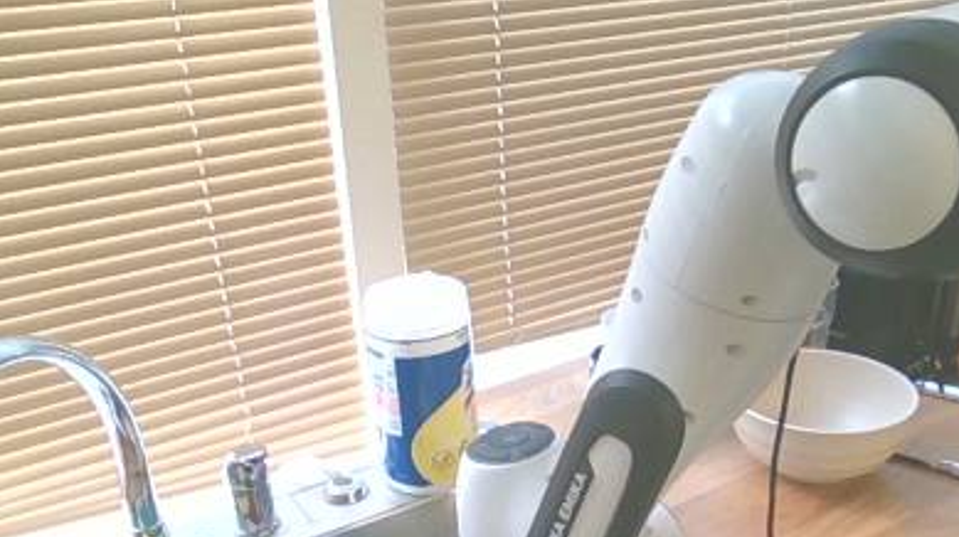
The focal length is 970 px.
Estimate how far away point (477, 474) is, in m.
0.714
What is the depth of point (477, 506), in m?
0.718
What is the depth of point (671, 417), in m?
0.538
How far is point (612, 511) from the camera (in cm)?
56.6
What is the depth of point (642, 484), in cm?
55.1
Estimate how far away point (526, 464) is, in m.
0.702
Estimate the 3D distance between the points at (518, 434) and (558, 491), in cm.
15.3
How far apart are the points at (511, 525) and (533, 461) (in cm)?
5.2
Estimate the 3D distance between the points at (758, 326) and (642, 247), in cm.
8.2
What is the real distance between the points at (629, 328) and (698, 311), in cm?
4.4
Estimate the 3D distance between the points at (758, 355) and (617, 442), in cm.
9.2
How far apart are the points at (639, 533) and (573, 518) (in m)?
0.040
